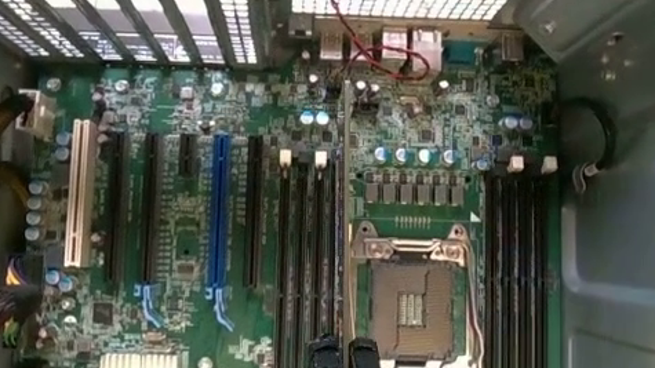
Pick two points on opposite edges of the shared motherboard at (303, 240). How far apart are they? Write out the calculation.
Actual span ~ 31.3 cm
Opposite edges: (15, 256), (553, 227)
Apparent span = sqrt((553 - 15)**2 + (256 - 227)**2) = 539 px
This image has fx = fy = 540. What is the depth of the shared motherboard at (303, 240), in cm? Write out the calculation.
Depth = focal length * actual span / apparent span = 540 * 31.3 / 539 = 31.4 cm
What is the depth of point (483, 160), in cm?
32.4
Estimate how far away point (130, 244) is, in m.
0.323
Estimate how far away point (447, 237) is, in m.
0.326
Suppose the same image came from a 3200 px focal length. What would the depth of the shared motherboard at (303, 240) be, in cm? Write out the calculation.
Depth = focal length * actual span / apparent span = 3200 * 31.3 / 539 = 185.8 cm
